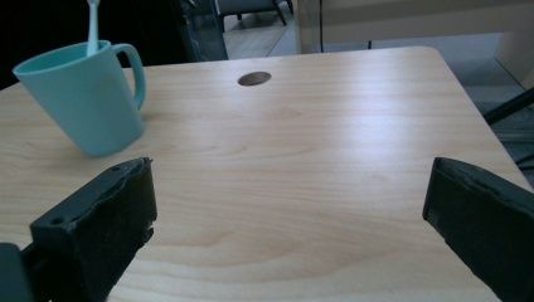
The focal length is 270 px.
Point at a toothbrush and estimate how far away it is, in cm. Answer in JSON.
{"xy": [95, 14], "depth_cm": 26.7}
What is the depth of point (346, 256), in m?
0.165
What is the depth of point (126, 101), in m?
0.293
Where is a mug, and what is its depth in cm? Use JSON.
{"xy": [77, 84], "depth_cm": 24.6}
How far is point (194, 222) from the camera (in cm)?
20.5
